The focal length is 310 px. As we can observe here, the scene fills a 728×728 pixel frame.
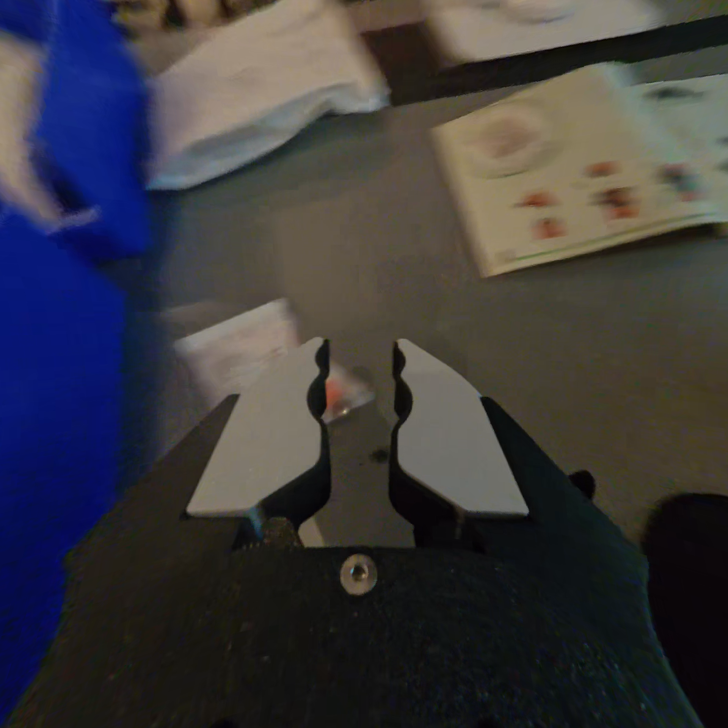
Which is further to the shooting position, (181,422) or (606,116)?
(606,116)

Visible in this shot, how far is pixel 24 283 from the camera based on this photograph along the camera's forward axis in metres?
0.16

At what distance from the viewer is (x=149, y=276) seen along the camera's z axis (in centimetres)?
25.2

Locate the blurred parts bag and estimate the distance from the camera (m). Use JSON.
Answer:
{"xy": [244, 350], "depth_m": 0.206}

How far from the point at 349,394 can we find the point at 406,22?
45.0cm

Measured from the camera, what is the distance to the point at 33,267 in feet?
0.54

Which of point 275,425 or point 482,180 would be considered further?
point 482,180

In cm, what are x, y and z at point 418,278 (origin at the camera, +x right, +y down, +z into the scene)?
(4.3, -6.7, 24.2)

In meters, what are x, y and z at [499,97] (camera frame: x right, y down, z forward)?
(0.137, -0.268, 0.307)

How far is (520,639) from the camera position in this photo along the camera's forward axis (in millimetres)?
43

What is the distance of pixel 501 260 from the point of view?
9.41 inches

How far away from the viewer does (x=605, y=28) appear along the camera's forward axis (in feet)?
1.09

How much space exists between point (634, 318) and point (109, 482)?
37.4 cm

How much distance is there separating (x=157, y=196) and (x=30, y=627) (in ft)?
1.02

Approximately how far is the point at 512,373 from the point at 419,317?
7.6cm

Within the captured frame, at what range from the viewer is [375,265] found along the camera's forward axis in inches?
9.76

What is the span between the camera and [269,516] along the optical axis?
63 millimetres

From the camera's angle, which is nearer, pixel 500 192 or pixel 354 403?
pixel 354 403
